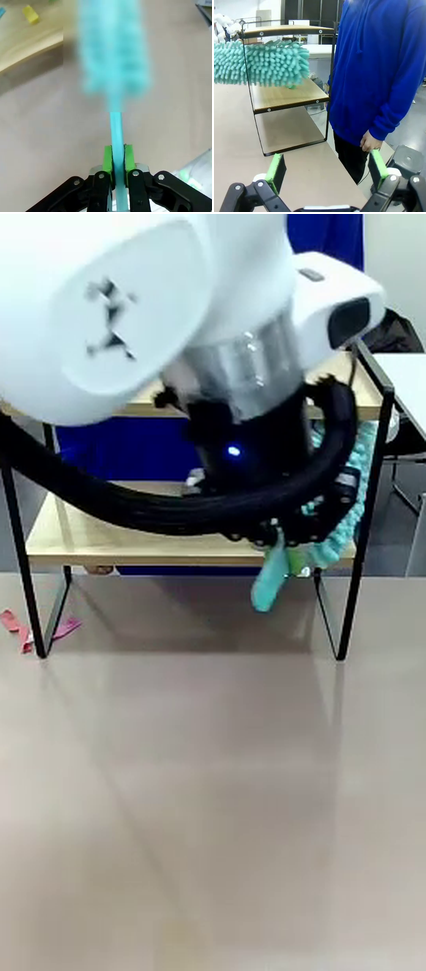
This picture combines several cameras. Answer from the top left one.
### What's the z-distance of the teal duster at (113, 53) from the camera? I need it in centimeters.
around 10.9 cm

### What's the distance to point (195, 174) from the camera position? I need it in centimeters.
around 56.6 cm

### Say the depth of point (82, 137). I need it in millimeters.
around 419 mm

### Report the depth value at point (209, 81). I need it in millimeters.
around 471 mm

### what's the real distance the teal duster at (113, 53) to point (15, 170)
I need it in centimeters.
around 45.4 cm

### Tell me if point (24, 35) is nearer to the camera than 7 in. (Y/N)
N

